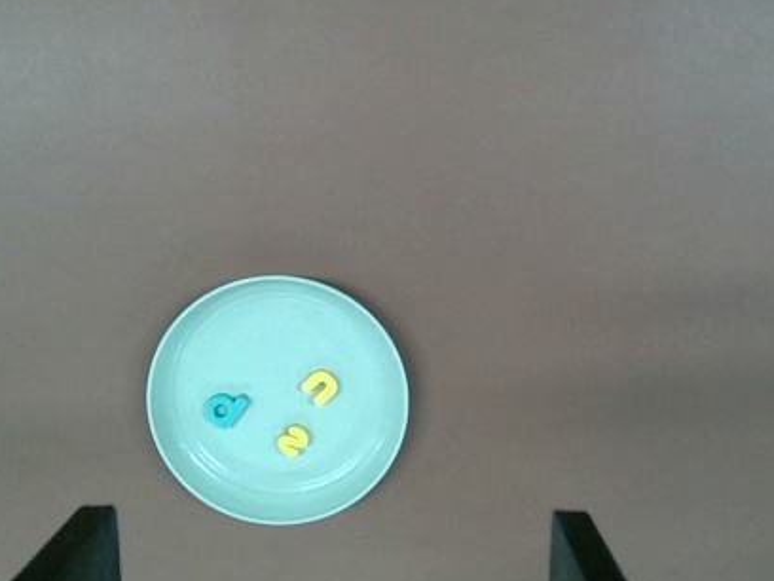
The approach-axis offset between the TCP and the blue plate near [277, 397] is 40.6 cm.
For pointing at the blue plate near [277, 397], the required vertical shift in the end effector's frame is down.
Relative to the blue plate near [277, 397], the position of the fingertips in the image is lower.
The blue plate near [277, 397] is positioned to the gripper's left.
